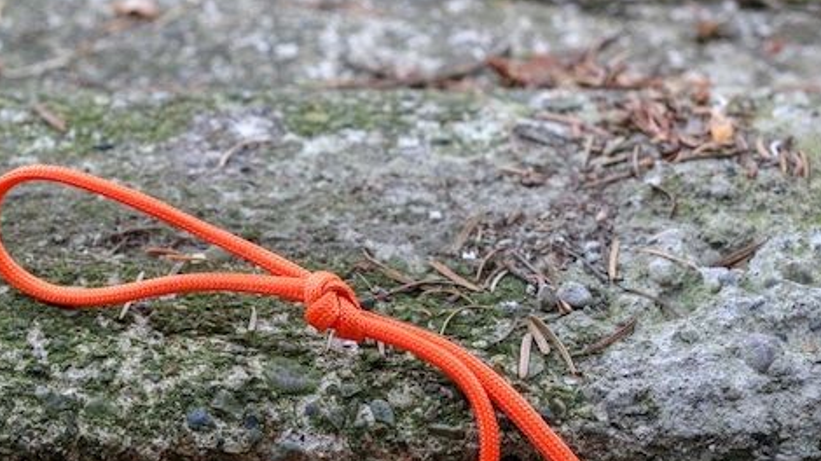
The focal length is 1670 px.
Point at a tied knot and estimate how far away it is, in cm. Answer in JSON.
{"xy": [334, 306], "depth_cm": 33.5}
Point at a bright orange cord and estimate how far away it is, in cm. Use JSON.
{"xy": [322, 318], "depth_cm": 33.5}
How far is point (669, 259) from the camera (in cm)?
36.2
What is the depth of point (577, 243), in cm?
36.9
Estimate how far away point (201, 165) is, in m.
0.40
